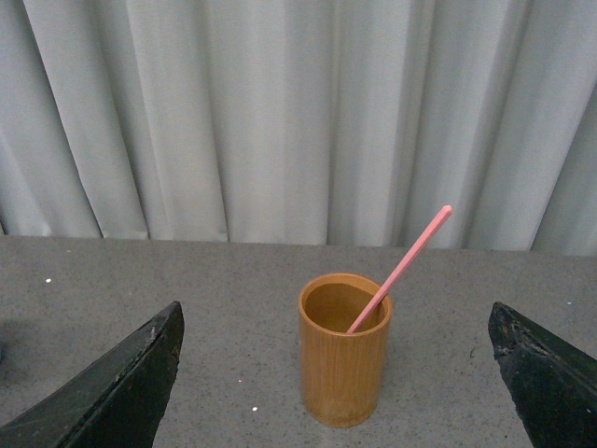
The distance from the holder at (344, 350) to the point at (324, 305) is 2.8 inches.
The distance from the point at (246, 177) to the point at (154, 386) is 21.2 inches.
The distance from the point at (188, 56) to the point at (157, 61) is 1.6 inches.
The distance from the point at (523, 196) to the point at (188, 252) is 21.9 inches.
The point at (188, 252) appears at a camera distance of 24.3 inches.
In the comparison between the holder at (344, 350) and the point at (246, 177), the closer to the camera is the holder at (344, 350).
